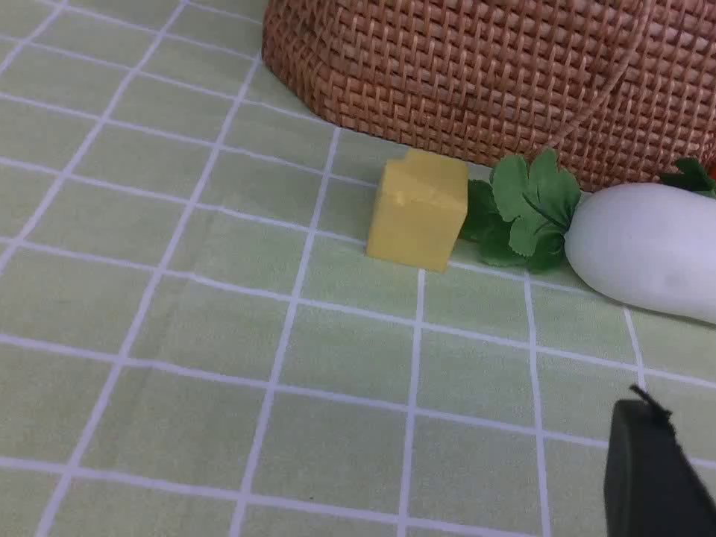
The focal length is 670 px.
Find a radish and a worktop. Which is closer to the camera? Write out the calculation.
Radish: pixel (695, 258), depth: about 27.1 cm
Worktop: pixel (198, 335), depth: about 21.8 cm
Compare the depths: 21.8 < 27.1
Closer: worktop
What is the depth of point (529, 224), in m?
0.278
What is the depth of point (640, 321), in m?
0.307
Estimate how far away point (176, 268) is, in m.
0.233
